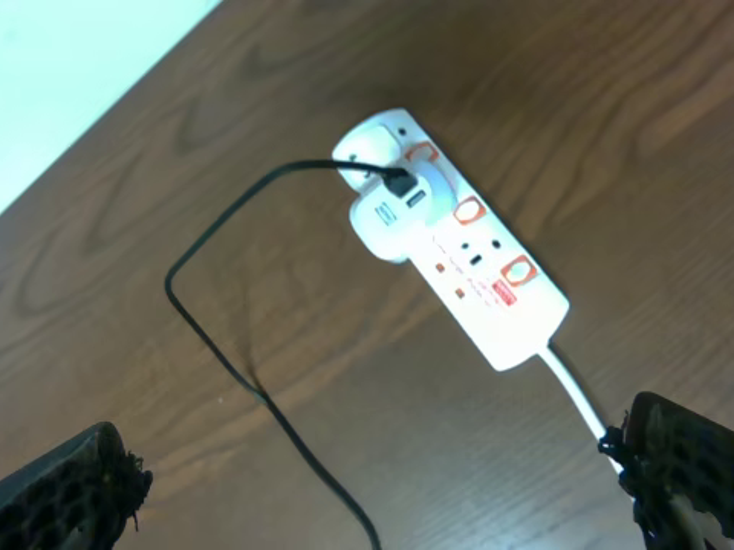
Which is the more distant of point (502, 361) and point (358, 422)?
point (358, 422)

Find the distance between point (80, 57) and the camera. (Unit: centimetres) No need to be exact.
roughly 43 centimetres

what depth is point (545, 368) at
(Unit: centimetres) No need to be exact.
roughly 35 centimetres

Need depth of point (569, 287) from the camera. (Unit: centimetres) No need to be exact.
roughly 35 centimetres

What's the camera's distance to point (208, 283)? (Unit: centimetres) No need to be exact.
roughly 43 centimetres

